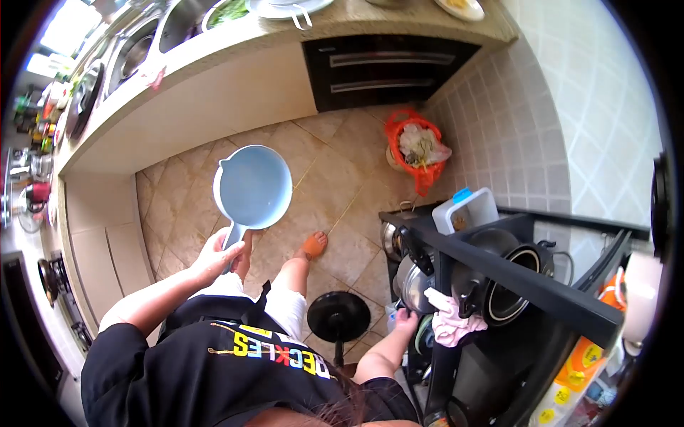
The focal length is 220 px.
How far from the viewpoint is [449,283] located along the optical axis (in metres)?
0.474

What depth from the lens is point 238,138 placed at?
1.196 metres

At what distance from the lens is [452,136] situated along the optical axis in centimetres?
92.8

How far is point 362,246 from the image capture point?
123.5cm

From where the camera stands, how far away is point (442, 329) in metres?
0.492

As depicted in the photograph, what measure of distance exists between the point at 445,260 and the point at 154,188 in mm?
1734

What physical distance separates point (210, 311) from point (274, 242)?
87.9 cm

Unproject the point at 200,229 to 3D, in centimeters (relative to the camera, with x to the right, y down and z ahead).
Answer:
(-88.8, 13.6, 126.1)

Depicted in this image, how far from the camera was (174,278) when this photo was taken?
0.971 ft

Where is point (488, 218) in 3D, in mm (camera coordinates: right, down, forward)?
(578, 36, 680)

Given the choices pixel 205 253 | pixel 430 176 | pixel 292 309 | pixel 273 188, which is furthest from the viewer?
pixel 430 176

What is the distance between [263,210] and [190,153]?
1154 millimetres

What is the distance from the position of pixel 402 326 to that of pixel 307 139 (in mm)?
1040

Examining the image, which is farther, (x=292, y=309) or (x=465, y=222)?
(x=465, y=222)

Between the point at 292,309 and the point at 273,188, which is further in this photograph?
the point at 292,309

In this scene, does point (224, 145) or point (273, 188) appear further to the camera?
point (224, 145)

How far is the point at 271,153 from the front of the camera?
43.4 cm

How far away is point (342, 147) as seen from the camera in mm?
1186

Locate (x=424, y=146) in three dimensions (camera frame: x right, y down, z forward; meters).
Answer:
(0.392, -0.271, 0.870)

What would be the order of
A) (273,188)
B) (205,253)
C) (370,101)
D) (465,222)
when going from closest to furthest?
(205,253) < (273,188) < (465,222) < (370,101)

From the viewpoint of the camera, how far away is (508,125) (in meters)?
0.558

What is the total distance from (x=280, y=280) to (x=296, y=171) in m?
0.697

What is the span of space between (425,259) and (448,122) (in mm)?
698
